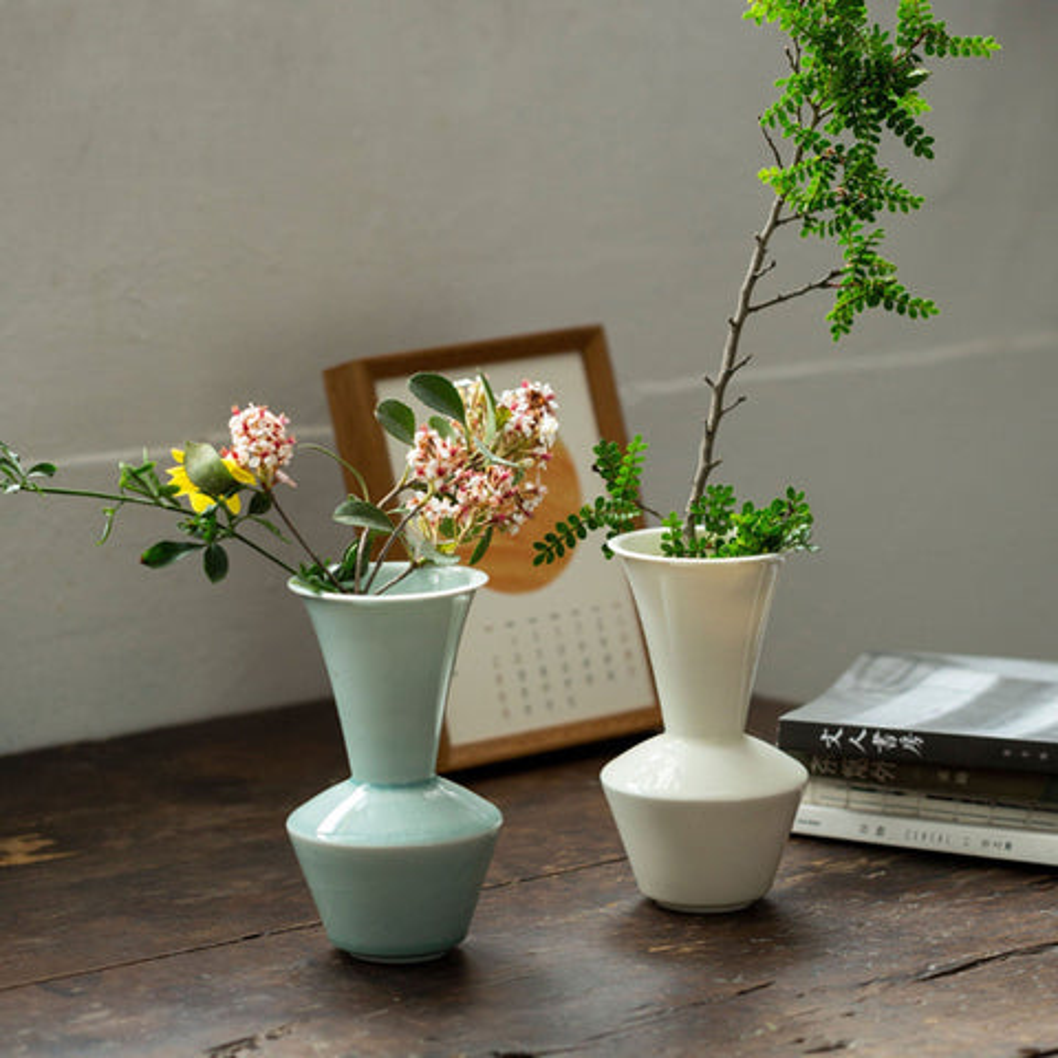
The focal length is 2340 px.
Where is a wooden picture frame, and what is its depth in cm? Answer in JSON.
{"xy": [527, 609], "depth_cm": 156.9}
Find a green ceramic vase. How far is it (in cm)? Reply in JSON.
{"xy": [393, 790], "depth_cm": 117.4}
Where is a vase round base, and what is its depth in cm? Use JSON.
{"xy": [395, 865], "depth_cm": 115.2}
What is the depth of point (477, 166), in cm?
174.8
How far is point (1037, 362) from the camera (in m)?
2.064
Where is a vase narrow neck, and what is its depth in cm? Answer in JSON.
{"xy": [393, 668], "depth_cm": 115.5}
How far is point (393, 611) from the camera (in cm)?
114.2
